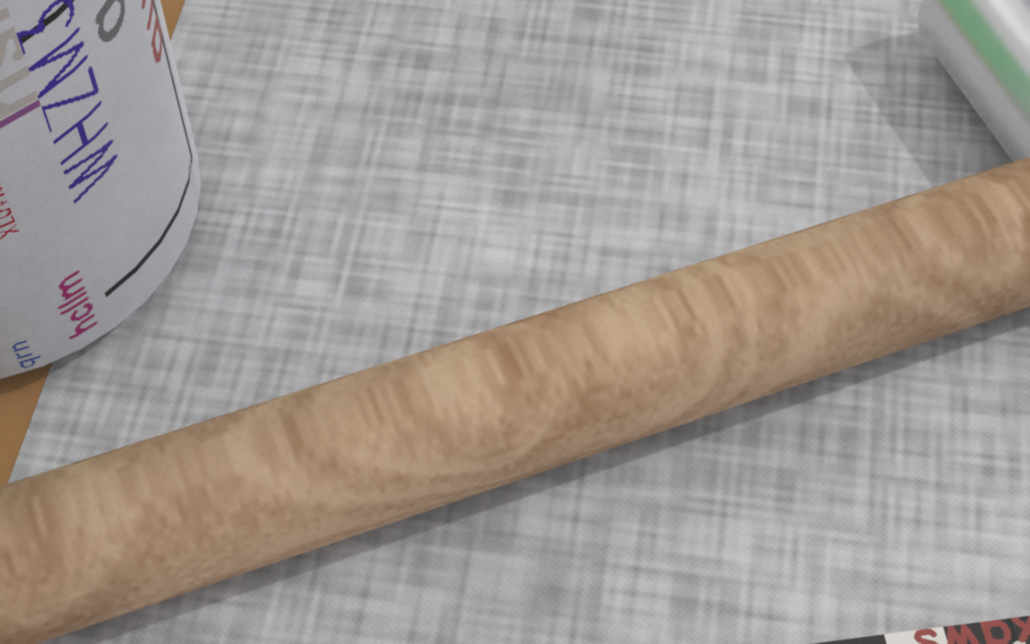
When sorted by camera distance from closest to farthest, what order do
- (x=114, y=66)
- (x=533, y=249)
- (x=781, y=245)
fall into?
(x=114, y=66) → (x=781, y=245) → (x=533, y=249)

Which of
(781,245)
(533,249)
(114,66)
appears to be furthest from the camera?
(533,249)

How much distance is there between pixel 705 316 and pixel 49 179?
0.106 m

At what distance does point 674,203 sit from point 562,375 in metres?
0.064

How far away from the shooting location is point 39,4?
0.815ft

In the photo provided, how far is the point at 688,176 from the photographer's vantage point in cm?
33.2

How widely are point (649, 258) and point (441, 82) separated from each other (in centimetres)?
5.9

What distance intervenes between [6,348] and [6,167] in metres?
0.042

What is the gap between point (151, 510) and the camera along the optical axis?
0.263 m

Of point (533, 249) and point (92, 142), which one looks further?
point (533, 249)

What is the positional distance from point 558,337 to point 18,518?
87mm

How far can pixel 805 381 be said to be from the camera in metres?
0.295

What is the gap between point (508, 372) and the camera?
276mm

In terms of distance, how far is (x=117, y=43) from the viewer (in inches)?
10.63

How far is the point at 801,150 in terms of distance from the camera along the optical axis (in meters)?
0.335

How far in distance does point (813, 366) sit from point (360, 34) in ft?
0.404

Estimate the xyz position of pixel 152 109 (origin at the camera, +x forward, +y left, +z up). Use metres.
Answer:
(0.288, 0.060, 0.035)

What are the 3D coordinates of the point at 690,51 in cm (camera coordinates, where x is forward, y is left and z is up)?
(35.1, -3.5, 5.4)

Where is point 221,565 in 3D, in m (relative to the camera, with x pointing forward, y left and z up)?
(0.269, 0.045, -0.037)

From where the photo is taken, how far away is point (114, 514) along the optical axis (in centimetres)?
26.2

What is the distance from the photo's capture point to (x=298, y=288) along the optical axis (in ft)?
1.042

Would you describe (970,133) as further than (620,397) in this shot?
Yes

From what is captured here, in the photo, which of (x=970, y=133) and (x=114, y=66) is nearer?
(x=114, y=66)
